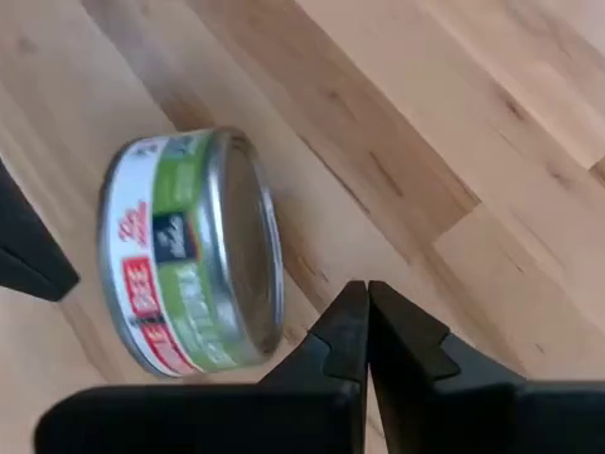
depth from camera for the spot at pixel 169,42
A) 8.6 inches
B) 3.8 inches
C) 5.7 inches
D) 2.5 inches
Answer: A
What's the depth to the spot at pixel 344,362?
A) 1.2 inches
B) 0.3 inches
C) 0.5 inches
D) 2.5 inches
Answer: D
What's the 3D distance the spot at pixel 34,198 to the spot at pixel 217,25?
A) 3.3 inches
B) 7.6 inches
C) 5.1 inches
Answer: C
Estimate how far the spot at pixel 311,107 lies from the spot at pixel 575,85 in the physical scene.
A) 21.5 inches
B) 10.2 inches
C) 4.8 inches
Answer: C
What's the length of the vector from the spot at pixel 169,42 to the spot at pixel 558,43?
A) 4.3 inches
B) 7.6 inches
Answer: B
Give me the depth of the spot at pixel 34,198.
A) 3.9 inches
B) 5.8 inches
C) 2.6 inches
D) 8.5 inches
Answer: D
